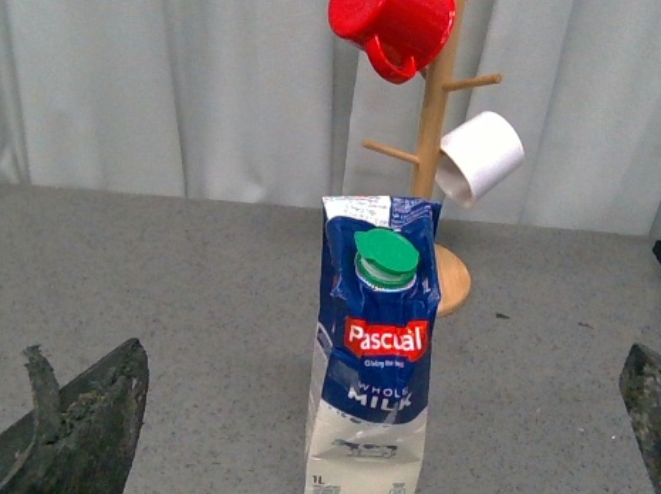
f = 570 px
Along the gripper's pointing direction, how far is the fingertip plane from the red mug at (388, 12)? (in mm) Digits only.

347

sideways move needed to align with the red mug at (388, 12)? (in mm) Digits only. Positive means right.

33

quick one: wrist camera frame, up or down for the fingers to point at the red mug at (388, 12)

up

